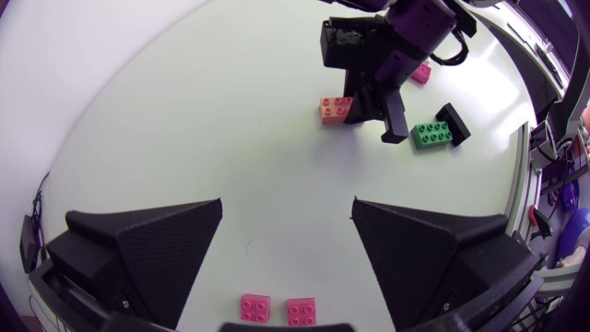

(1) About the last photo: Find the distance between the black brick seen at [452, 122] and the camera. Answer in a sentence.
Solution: The black brick seen at [452, 122] sits 241 millimetres from the camera.
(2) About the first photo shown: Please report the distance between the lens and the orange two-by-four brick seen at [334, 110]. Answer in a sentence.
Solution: The distance between the camera and the orange two-by-four brick seen at [334, 110] comes out to 272 millimetres.
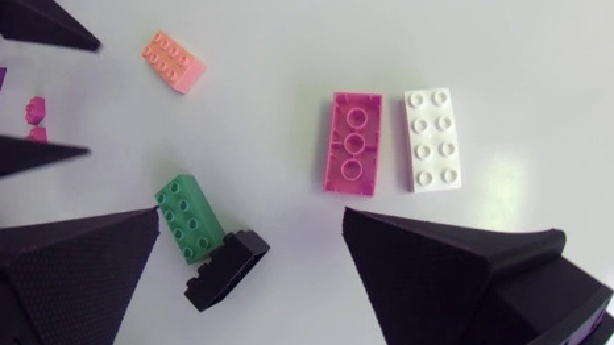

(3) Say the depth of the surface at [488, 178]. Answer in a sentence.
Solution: The camera is separated from the surface at [488, 178] by 178 millimetres.
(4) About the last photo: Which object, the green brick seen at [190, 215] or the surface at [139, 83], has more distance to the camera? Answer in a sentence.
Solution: Between the green brick seen at [190, 215] and the surface at [139, 83], the more distant from the lens is the surface at [139, 83].
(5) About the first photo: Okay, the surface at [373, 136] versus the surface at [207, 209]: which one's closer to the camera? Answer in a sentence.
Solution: Of the surface at [373, 136] and the surface at [207, 209], the one in front from the camera's view is the surface at [207, 209].
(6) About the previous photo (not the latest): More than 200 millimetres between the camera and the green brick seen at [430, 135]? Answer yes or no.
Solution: Yes
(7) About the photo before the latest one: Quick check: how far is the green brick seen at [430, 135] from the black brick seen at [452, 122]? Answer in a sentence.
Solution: The estimated distance from the black brick seen at [452, 122] to the green brick seen at [430, 135] is 50 millimetres.
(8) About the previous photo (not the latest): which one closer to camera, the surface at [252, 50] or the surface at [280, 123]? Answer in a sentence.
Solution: Comparing the surface at [252, 50] with the surface at [280, 123], the nearer to the camera is the surface at [280, 123].
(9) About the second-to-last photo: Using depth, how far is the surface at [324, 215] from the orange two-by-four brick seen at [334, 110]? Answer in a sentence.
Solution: The real-world distance between the surface at [324, 215] and the orange two-by-four brick seen at [334, 110] is approximately 137 millimetres.
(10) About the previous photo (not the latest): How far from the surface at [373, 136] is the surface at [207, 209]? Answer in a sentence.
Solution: Measured in 3D, the distance from the surface at [207, 209] to the surface at [373, 136] is 246 millimetres.
